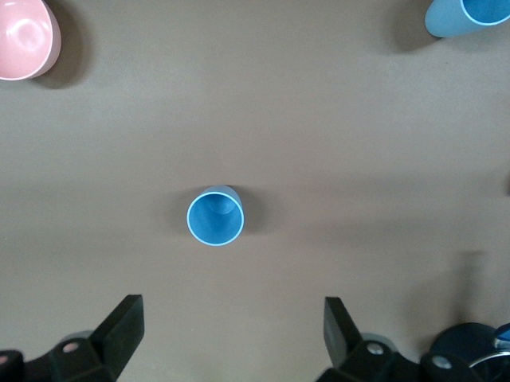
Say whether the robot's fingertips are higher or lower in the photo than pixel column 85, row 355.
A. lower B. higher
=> B
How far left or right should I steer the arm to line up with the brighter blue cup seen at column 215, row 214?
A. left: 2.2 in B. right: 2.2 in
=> A
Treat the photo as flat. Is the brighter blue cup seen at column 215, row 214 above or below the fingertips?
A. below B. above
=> B
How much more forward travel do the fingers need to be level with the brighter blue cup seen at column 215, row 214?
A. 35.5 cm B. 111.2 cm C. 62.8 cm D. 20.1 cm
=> A
